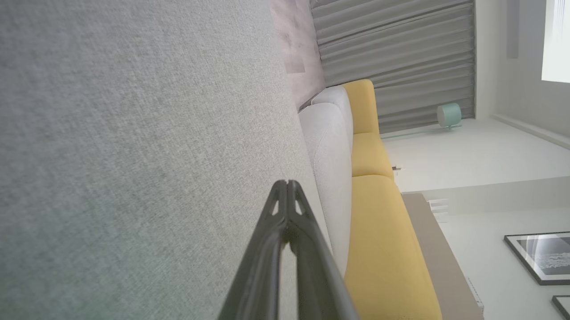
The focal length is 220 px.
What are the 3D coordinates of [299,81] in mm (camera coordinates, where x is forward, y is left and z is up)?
(1958, -130, 801)

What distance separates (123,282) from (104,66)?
0.344 ft

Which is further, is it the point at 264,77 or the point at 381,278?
the point at 381,278

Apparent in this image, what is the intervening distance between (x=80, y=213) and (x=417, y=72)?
394.2cm

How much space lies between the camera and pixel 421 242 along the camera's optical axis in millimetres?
1380

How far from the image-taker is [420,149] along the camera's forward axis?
8.866 feet

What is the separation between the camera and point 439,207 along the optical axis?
188.4 cm

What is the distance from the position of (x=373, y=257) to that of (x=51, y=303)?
42.29 inches

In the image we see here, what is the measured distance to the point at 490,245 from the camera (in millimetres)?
1508

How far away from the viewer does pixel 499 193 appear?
1.710 meters

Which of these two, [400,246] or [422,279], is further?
[400,246]

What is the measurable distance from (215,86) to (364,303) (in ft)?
2.999

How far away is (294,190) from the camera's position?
9.7 cm

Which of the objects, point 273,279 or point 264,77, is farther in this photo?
point 264,77

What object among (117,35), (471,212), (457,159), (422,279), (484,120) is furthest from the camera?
(484,120)

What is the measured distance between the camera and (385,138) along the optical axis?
337.6cm

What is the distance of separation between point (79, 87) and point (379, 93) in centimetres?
382.5

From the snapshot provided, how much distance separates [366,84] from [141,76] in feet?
9.534

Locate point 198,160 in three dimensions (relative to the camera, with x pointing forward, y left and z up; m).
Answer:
(0.149, 0.059, 0.007)

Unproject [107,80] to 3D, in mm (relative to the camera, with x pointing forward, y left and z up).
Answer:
(103, 86, 44)

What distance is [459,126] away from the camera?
10.175 feet

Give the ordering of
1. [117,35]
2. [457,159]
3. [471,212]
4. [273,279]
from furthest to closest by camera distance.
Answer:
[457,159] → [471,212] → [117,35] → [273,279]

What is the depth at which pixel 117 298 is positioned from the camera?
9.9cm
